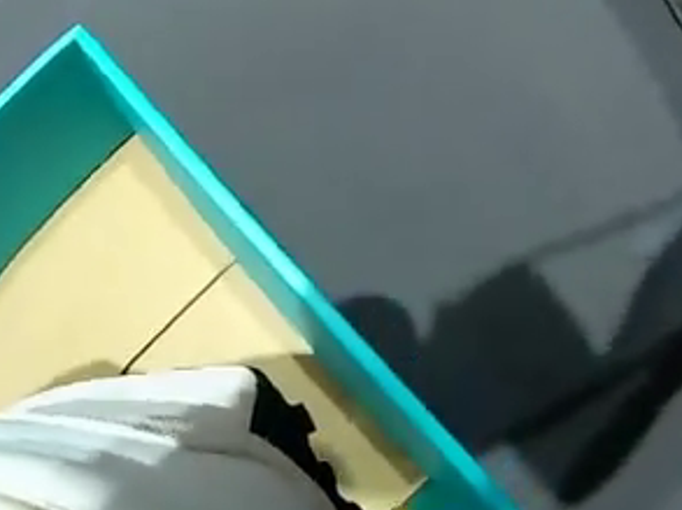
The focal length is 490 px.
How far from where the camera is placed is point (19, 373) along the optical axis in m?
0.332

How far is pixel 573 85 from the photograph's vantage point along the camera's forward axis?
402mm

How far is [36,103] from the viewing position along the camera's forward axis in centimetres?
26.3

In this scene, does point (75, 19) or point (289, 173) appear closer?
point (289, 173)

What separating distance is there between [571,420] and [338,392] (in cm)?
18.6

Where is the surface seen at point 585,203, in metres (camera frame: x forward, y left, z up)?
(0.378, -0.203, 0.049)

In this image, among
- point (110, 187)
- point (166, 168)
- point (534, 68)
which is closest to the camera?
point (166, 168)

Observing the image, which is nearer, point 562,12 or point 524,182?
point 524,182

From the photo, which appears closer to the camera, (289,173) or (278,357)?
(278,357)

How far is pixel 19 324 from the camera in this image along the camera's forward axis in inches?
13.42

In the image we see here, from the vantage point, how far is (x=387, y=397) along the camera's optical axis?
0.687 feet

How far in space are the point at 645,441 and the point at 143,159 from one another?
0.477 meters

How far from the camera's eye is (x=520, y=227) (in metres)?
0.371

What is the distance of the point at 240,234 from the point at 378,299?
0.504ft

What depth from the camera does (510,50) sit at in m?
0.407

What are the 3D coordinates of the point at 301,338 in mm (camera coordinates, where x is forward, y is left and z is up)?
(343, 28, -59)

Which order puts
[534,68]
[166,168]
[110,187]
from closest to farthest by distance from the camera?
[166,168] → [110,187] → [534,68]

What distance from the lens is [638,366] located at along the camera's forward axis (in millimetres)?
350

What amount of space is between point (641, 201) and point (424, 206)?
202mm

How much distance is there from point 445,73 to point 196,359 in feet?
1.004

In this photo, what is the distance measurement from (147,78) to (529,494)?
470mm

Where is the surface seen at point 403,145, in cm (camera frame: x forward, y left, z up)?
(38.3, -4.8, 8.7)

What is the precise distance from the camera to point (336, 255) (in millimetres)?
363
